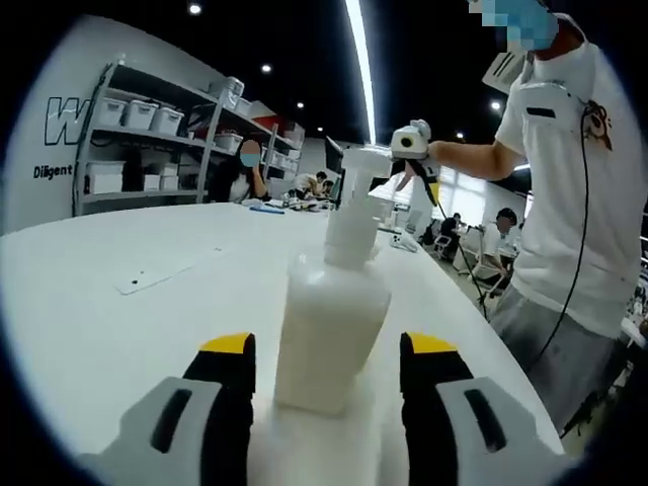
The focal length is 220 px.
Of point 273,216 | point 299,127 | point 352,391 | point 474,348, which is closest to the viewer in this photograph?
point 352,391

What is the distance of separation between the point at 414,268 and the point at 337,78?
353.4 cm

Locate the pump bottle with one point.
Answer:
(331, 323)

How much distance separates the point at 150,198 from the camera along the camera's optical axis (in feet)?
6.33

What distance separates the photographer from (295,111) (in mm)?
4426

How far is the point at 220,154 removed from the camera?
8.032ft

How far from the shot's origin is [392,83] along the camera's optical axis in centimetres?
267.8

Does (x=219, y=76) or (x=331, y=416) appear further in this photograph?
(x=219, y=76)

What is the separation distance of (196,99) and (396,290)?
261.6cm

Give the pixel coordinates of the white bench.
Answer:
[123, 304]

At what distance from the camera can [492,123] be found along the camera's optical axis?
2.58 meters

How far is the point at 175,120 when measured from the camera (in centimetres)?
137.7

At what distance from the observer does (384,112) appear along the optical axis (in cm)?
390.2

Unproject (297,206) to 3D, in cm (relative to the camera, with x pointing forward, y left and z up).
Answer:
(148.1, 22.1, 26.6)

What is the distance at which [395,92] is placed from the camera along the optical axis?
9.695ft

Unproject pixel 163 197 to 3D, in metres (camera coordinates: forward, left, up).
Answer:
(2.125, 2.139, 0.596)

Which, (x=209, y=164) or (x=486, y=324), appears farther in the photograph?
(x=209, y=164)

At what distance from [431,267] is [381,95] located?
381.6 cm

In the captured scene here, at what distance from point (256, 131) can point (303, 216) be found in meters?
2.63
